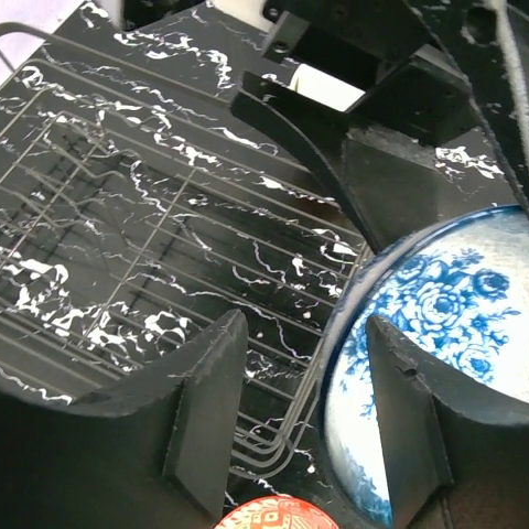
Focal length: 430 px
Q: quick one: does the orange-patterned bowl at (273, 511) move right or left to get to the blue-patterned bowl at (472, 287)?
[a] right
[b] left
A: a
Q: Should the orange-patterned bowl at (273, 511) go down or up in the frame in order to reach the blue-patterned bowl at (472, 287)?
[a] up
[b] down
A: a
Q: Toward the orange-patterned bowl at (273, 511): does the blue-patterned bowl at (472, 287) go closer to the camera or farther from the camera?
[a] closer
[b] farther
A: b
